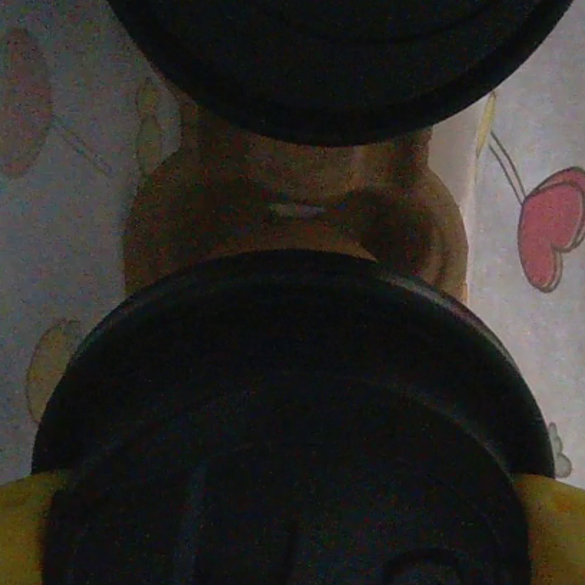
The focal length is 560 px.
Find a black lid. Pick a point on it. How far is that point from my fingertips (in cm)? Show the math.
Where the fingertips would meet: at (291, 508), depth: about 9.3 cm
Black lid: at (291, 432), depth: about 6.6 cm
Forward = object depth - fingertip depth = 6.6 - 9.3 = -2.7 cm
Right of the fingertips: about 0.0 cm
Down from the fingertips: about -1.9 cm
Total distance = sqrt(forward^2 + right^2 + down^2) = sqrt((-2.7)^2 + 0.0^2 + (-1.9)^2) = 3.3 cm
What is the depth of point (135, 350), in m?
0.079
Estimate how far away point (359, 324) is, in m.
0.075
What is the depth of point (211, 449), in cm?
6.7
